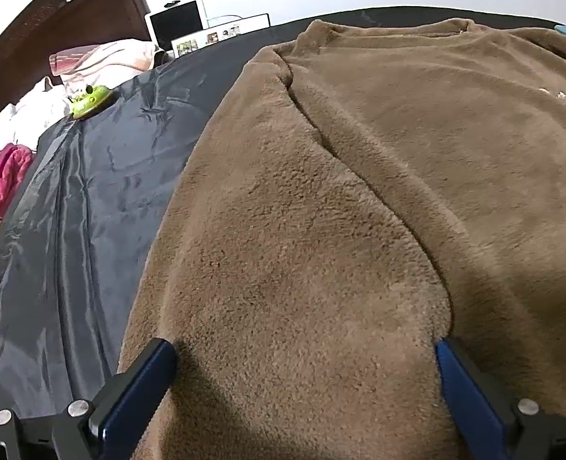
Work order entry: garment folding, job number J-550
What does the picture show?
A gripper is held over a brown, fuzzy garment spread on a dark, shiny sheet.
Is the dark sheet @ (x=95, y=189) at a shallower depth than point (x=491, y=311)? (yes/no)
No
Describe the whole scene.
A soft brown garment lies over a dark, shiny covering, with two blue gripper fingers reaching in from the bottom corners. Pale pink, white and deep pink cloths are bunched at the left, near a small green object. A white-framed item with a dark screen and a white strip with markings sit at the back.
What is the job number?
The job number is J-550.
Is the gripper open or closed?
The gripper is open.
